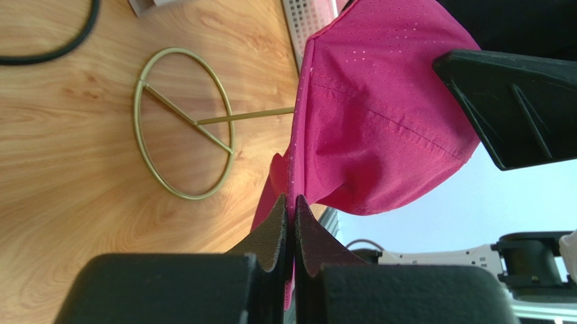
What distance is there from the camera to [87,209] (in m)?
0.18

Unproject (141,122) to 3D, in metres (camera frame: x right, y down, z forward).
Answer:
(-0.118, -0.034, 0.228)

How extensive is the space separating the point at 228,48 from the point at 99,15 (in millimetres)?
177

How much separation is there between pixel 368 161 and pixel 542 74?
9.0 centimetres

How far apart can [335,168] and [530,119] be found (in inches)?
4.05

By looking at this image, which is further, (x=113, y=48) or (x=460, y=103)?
(x=113, y=48)

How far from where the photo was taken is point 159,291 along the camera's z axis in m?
0.03

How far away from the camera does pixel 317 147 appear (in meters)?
0.17

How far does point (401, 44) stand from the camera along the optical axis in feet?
0.49

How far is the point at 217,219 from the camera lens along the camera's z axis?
12.37 inches

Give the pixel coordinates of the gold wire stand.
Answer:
[183,121]

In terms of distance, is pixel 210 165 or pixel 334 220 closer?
pixel 210 165

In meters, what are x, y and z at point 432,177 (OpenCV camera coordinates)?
(0.089, 0.008, 0.185)

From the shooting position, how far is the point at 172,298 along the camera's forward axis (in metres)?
0.03

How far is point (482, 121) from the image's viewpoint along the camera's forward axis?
6.32 inches

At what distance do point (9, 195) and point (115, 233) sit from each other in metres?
0.07

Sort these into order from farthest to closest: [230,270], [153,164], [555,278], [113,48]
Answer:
[555,278] > [153,164] > [113,48] > [230,270]

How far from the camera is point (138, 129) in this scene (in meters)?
0.22
